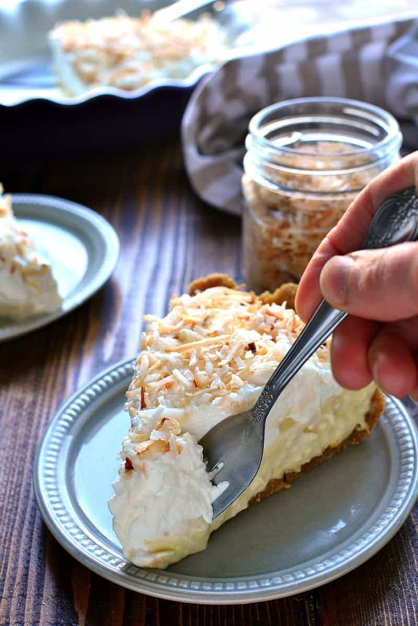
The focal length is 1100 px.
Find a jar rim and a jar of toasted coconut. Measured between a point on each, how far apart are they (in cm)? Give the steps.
Jar rim: pixel (324, 100), depth ~ 53.5 cm
Jar of toasted coconut: pixel (305, 178), depth ~ 49.2 cm
Offset across the image ~ 4.5 cm
Depth offset = 53.5 - 49.2 = 4.3 cm
Distance = sqrt(offset across the image**2 + depth offset**2) = sqrt(4.5**2 + 4.3**2) = 6.2 cm
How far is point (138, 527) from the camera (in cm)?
36.7
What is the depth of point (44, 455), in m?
0.41
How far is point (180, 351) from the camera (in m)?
0.40
